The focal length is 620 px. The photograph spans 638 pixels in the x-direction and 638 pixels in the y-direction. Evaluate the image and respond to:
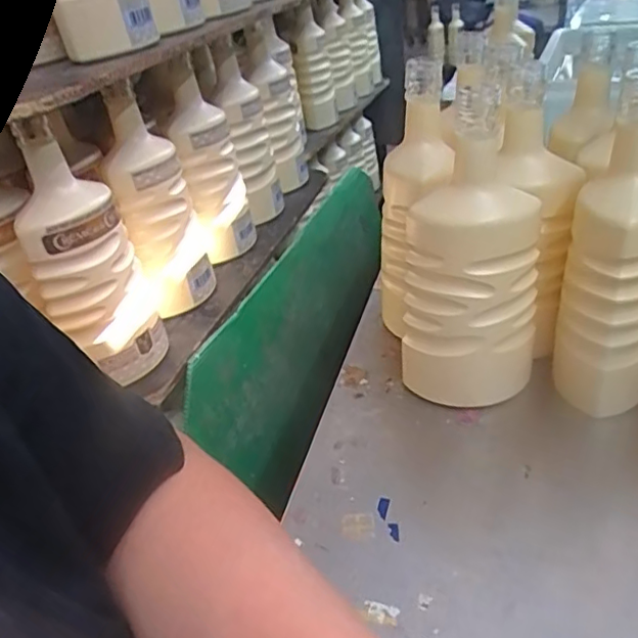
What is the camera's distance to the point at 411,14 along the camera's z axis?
2255mm

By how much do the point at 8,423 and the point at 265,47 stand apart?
69.8 centimetres

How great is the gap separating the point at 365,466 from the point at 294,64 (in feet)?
2.46

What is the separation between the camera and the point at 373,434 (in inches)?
20.25

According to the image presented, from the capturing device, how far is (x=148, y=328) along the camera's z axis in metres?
0.58

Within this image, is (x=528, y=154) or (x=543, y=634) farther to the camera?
(x=528, y=154)

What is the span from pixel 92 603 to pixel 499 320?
349 millimetres

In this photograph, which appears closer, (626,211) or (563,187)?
(626,211)

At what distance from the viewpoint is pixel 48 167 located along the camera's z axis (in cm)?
48.9

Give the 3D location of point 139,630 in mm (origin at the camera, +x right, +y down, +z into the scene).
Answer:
(-82, 142, 280)

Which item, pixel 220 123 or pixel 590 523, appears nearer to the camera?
pixel 590 523

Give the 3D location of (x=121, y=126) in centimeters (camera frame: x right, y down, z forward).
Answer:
(-18.8, -18.3, 58.5)

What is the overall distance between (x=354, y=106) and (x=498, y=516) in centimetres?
90.4

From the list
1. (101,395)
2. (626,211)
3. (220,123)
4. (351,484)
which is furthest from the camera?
(220,123)

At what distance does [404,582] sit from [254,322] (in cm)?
37.1

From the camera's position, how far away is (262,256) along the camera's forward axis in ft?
2.56

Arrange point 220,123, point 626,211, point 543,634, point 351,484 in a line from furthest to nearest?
point 220,123
point 351,484
point 626,211
point 543,634

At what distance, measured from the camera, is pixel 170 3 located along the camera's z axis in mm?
581

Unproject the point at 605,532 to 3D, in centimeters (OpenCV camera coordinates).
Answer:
(19.7, 14.6, 42.3)

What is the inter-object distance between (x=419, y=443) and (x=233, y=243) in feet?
1.22

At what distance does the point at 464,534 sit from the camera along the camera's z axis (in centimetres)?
42.7

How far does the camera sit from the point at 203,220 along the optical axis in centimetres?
71.5

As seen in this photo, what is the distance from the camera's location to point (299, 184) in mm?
922
